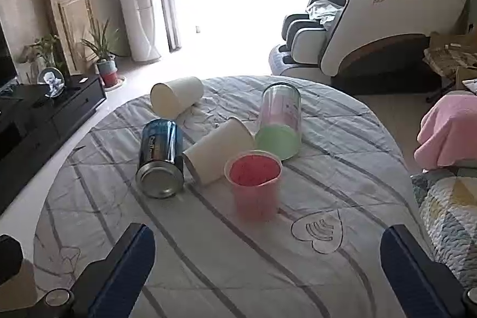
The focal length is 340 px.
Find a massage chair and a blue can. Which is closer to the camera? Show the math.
Massage chair: at (382, 39), depth ≈ 183.6 cm
Blue can: at (161, 157), depth ≈ 41.9 cm
Compare the depths: 41.9 < 183.6
Closer to the camera: blue can
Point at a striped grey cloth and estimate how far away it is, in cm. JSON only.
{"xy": [217, 285], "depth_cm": 32.5}
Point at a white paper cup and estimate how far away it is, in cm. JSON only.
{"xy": [219, 151], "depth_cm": 44.2}
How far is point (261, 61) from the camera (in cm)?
265.3
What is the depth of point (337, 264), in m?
0.34
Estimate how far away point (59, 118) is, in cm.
177.2
